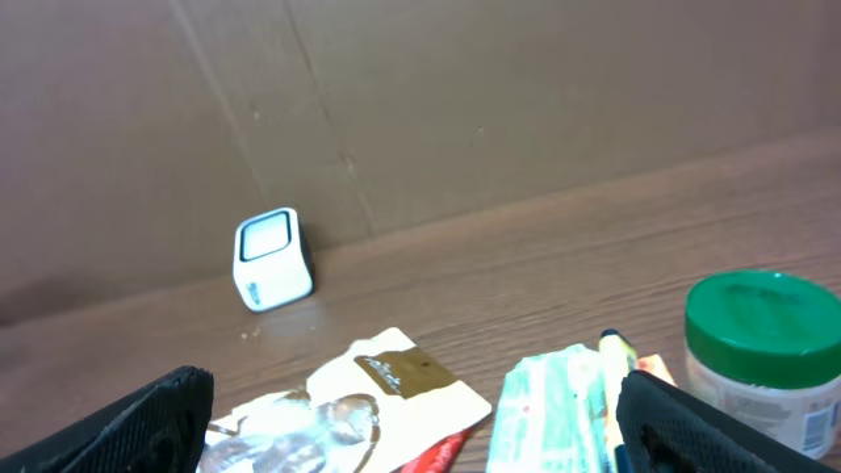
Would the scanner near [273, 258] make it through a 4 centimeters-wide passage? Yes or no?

No

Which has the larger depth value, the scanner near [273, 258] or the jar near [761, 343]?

The scanner

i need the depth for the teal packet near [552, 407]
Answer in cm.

26 centimeters

